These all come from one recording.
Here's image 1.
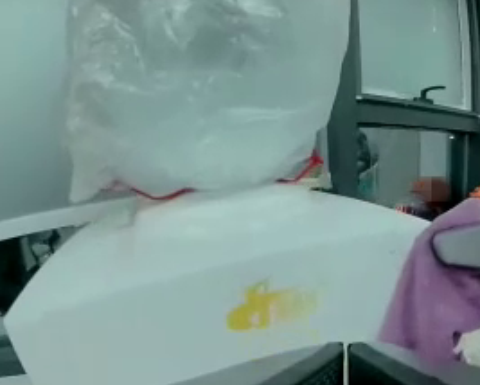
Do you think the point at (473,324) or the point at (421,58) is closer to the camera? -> The point at (473,324), by the look of it.
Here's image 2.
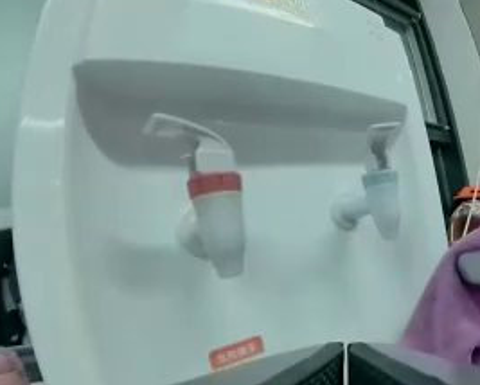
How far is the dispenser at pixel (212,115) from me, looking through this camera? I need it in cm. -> 18 cm.
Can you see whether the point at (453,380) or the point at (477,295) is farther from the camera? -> The point at (477,295), it's more distant.
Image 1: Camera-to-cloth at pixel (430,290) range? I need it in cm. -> 16 cm or so.
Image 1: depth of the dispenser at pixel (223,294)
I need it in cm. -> 14 cm.
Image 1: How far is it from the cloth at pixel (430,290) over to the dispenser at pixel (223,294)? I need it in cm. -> roughly 15 cm
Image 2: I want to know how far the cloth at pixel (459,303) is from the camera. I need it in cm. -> 15 cm from the camera.
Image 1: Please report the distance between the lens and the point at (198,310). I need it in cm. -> Approximately 14 cm.
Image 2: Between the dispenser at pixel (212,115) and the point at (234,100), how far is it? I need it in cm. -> Approximately 2 cm.
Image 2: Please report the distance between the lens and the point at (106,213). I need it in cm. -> Roughly 15 cm from the viewpoint.
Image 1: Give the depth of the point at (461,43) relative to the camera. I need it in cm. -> That's 97 cm.
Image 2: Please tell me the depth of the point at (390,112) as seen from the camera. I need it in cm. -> The camera is 21 cm from the point at (390,112).
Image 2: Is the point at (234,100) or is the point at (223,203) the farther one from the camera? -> The point at (234,100) lies farther out.
